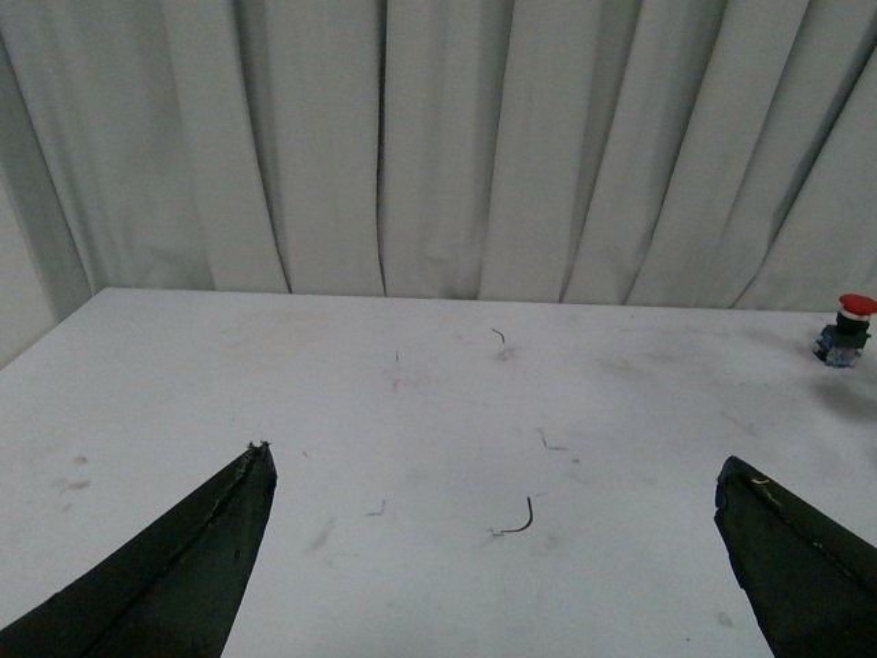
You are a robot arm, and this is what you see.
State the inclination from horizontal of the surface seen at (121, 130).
About 82 deg

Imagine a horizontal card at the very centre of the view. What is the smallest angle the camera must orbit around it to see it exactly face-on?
About 59 deg

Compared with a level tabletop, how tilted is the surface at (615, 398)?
About 0 deg

